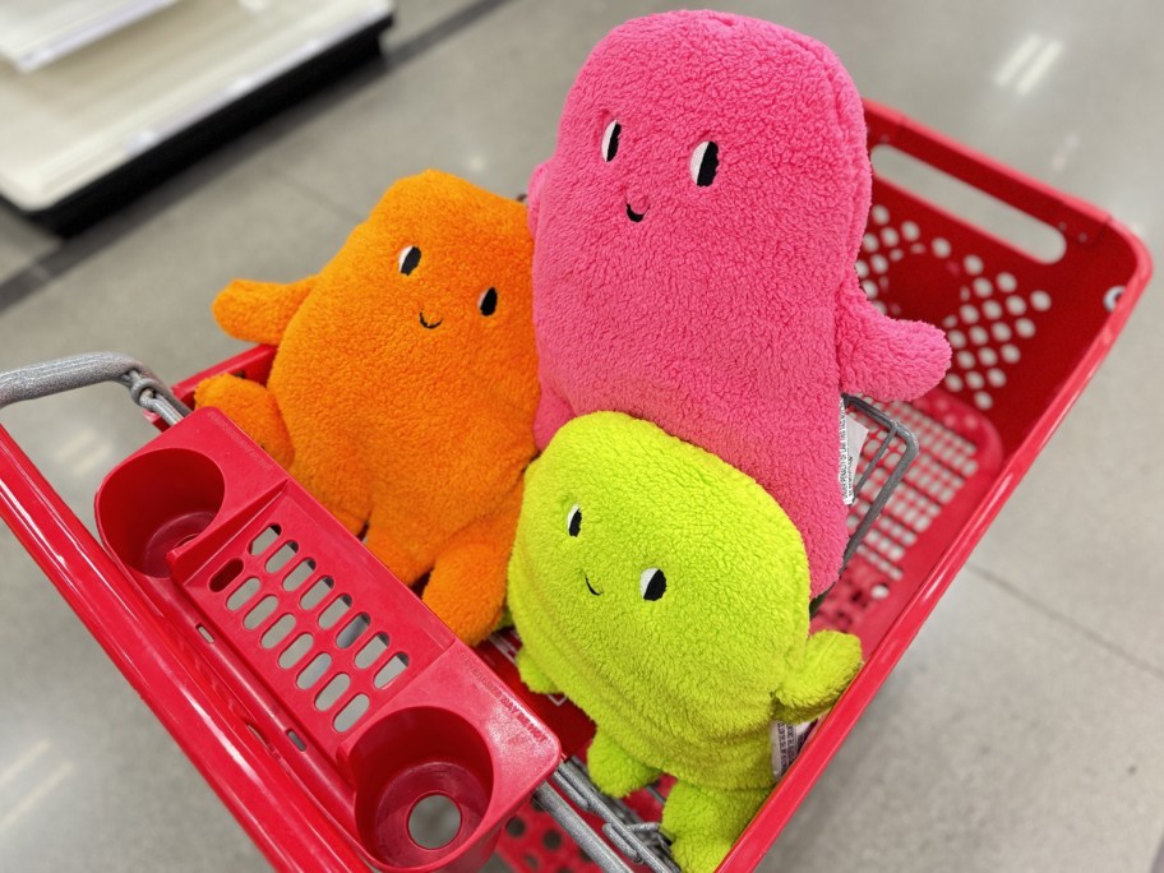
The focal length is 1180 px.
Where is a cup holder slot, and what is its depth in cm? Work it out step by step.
Pixel: (158, 506)
Opposite edges: (111, 549), (209, 458)
Size in the image = sqrt((209 - 111)**2 + (549 - 458)**2) = 134 px
Physical size ~ 8.8 cm
Distance = focal length * physical size / size in the image = 1180 * 8.8 / 134 = 77.5 cm
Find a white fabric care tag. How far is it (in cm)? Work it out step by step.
Pixel: (850, 452)
Opposite edges: (844, 398), (848, 506)
Size in the image = sqrt((848 - 844)**2 + (506 - 398)**2) = 108 px
Physical size ~ 7.3 cm
Distance = focal length * physical size / size in the image = 1180 * 7.3 / 108 = 79.8 cm
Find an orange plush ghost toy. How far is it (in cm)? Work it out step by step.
Pixel: (406, 384)
Opposite edges: (387, 193), (467, 641)
Size in the image = sqrt((467 - 387)**2 + (641 - 193)**2) = 455 px
Physical size ~ 33.9 cm
Distance = focal length * physical size / size in the image = 1180 * 33.9 / 455 = 87.9 cm
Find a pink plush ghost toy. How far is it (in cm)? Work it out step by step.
Pixel: (719, 257)
Opposite edges: (652, 17), (816, 594)
Size in the image = sqrt((816 - 652)**2 + (594 - 17)**2) = 600 px
Physical size ~ 36.7 cm
Distance = focal length * physical size / size in the image = 1180 * 36.7 / 600 = 72.2 cm
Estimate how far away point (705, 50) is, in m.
0.700
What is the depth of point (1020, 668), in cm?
123.3
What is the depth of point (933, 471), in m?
1.147
